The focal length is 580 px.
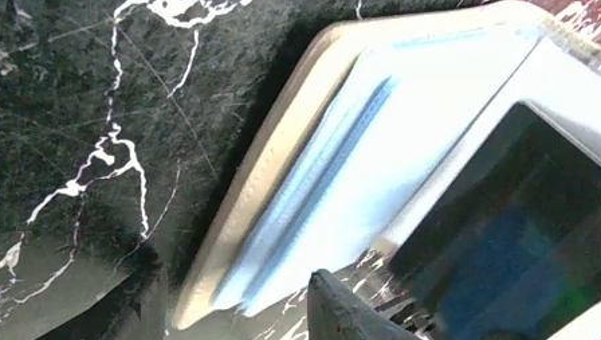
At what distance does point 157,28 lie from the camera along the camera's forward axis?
8.7 centimetres

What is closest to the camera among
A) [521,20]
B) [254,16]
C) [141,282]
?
[254,16]

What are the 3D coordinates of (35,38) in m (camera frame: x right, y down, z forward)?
(-0.035, -0.017, 0.074)

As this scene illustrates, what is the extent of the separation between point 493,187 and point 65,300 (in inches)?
4.94

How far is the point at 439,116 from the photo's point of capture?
156mm

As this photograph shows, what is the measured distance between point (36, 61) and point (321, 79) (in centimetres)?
5.6

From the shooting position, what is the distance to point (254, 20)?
0.326ft

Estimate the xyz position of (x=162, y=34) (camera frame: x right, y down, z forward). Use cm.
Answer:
(-2.1, -2.1, 8.8)

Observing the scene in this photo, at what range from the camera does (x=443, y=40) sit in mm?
134

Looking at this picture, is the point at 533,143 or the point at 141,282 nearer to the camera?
the point at 141,282

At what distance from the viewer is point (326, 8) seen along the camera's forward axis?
0.359 feet

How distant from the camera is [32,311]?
0.124 metres

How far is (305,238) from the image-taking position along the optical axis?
165 mm

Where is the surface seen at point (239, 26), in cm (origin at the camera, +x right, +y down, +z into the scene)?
(-1.0, -2.4, 9.8)

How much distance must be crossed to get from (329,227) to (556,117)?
6.8 centimetres

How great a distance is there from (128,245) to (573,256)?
121 millimetres

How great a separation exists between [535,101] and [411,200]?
0.157 ft

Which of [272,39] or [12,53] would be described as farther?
[272,39]

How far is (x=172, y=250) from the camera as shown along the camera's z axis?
0.471ft

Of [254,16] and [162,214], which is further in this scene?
[162,214]

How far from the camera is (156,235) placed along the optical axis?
0.133 metres

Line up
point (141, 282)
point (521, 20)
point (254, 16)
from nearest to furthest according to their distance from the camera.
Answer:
point (254, 16)
point (141, 282)
point (521, 20)

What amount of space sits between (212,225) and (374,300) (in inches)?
9.01
